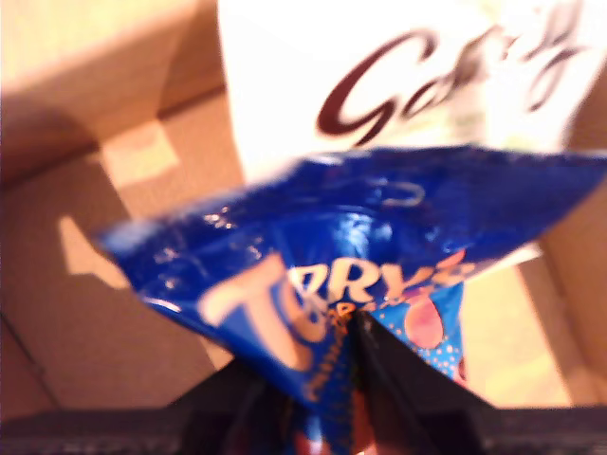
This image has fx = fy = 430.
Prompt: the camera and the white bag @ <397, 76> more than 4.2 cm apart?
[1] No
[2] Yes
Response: 2

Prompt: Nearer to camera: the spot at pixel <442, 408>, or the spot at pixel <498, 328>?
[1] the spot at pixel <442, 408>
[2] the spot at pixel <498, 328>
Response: 1

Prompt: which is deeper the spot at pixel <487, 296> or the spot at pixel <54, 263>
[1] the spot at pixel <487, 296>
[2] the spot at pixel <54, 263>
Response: 1

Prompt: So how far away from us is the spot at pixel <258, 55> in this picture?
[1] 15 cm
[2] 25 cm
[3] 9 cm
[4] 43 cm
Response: 3

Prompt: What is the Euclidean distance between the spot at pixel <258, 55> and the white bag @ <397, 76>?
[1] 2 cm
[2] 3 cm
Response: 2

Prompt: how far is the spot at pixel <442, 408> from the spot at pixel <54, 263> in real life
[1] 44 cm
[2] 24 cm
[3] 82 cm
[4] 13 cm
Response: 4

